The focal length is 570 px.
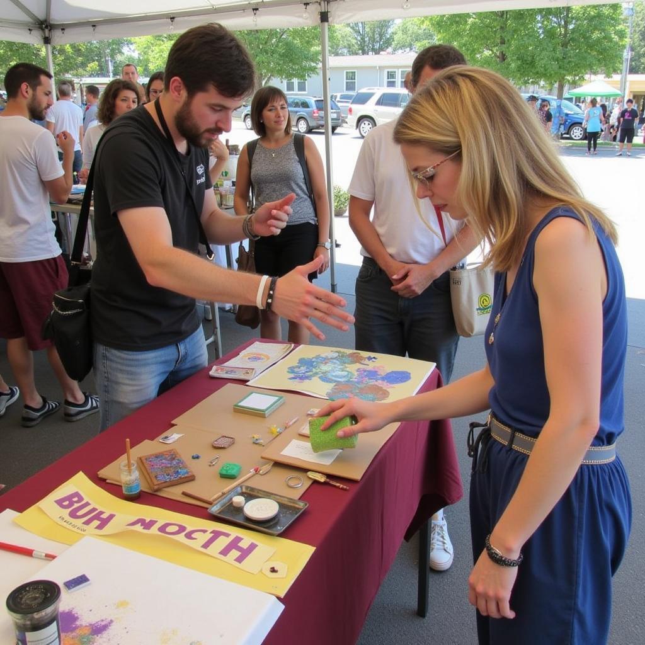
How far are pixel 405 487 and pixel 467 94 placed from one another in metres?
0.93

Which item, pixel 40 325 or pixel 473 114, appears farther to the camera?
pixel 40 325

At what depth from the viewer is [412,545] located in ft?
7.09

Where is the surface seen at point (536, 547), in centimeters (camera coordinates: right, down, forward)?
(38, 40, 101)

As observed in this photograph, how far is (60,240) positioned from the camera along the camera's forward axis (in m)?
5.11

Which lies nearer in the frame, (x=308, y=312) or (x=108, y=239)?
(x=308, y=312)

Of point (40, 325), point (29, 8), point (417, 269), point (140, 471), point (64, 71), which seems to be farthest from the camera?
point (64, 71)

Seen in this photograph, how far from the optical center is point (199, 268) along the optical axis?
1281 millimetres

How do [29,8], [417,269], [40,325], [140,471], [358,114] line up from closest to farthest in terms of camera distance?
[140,471]
[417,269]
[40,325]
[29,8]
[358,114]

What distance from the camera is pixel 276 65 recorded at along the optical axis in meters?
14.0

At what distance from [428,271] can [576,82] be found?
50.1 ft

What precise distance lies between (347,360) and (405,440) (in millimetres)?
427

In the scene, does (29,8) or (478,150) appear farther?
(29,8)

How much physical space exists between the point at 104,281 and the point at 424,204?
110 cm

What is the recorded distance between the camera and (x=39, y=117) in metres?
2.99

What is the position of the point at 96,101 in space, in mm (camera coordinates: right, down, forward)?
(-3302, -3238, 8367)

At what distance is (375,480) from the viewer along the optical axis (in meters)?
1.18

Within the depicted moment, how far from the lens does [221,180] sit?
4.39 metres

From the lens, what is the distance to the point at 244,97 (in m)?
1.51

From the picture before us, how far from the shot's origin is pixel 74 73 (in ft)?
70.9

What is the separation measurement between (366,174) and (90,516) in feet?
4.94

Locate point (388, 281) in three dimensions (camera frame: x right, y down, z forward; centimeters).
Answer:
(24, -15, 206)

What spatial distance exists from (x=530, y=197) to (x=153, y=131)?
0.95 meters
